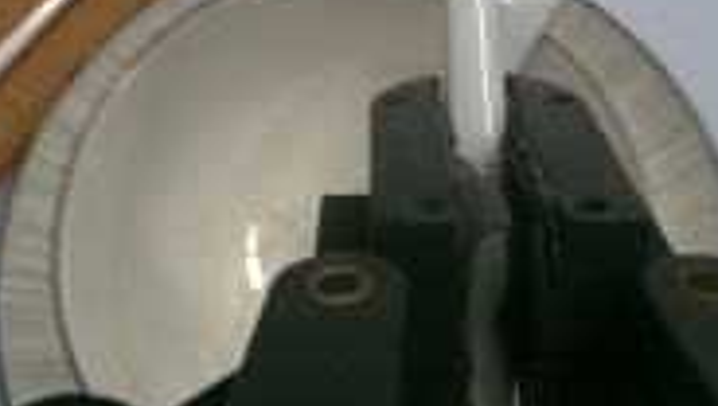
distance from the point at (95, 162) to the point at (677, 279)? [inches] 7.0 inches.
What is the distance between the camera and the point at (438, 298)? [inches] 3.0 inches.
Measure the point at (438, 298) to the point at (524, 208), straight line. [inches] 0.5 inches.
What's the distance from my viewpoint to the point at (677, 279)? [inches] 2.7 inches.
Seen from the camera, which is farther off, the point at (524, 208) or the point at (126, 185)? The point at (126, 185).
Tell which is farther away: the point at (138, 154) or the point at (680, 286). The point at (138, 154).
